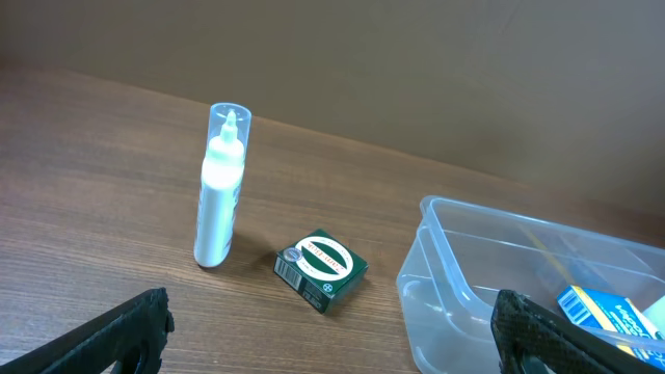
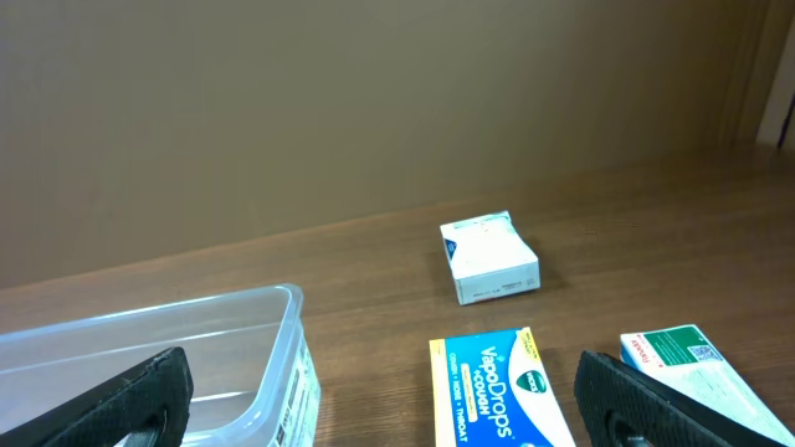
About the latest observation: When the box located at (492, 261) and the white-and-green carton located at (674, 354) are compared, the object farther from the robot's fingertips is the box.
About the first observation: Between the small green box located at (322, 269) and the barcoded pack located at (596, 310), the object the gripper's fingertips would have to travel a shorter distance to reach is the small green box.
